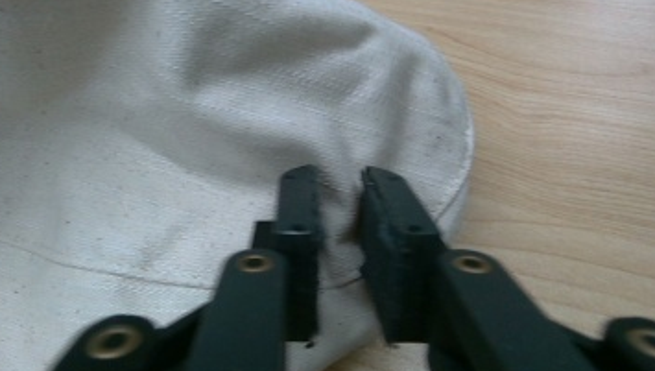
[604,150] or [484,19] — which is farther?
[484,19]

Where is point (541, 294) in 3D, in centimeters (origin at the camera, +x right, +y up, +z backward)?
(6.6, -3.4, -12.8)

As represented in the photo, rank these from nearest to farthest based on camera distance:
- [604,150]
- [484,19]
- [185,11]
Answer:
[185,11] < [604,150] < [484,19]

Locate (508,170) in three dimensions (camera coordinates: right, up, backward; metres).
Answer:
(0.068, 0.006, -0.155)

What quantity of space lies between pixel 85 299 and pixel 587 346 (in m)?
0.106

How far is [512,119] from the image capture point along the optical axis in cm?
16.9

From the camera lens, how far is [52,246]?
4.41 inches

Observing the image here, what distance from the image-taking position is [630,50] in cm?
19.2

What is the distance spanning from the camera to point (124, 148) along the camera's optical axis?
11.9 centimetres

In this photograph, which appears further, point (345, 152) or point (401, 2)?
point (401, 2)

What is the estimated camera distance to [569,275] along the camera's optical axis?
131mm

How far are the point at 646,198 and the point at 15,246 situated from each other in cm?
20.8

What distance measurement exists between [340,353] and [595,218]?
0.342ft

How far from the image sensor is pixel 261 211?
112mm

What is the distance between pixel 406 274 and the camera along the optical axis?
7.5cm

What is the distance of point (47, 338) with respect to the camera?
9.6 centimetres

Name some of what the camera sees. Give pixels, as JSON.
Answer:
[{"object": "hat", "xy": [98, 93]}]

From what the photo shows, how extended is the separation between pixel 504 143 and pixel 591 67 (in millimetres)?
66
